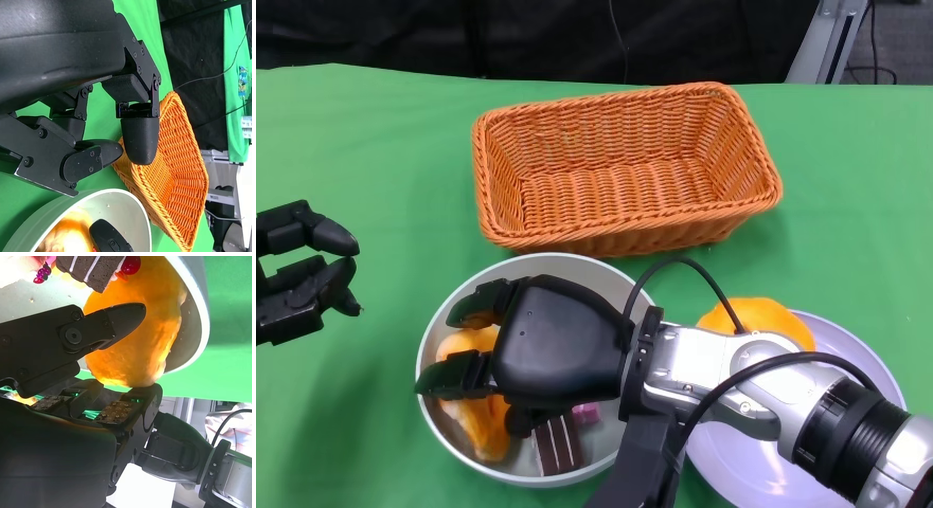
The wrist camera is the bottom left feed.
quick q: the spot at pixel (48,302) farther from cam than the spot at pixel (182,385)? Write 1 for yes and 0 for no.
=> 0
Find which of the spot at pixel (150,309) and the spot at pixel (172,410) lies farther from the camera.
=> The spot at pixel (172,410).
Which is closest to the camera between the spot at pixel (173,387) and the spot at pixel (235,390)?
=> The spot at pixel (235,390).
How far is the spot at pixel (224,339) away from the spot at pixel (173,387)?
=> 0.282 meters.
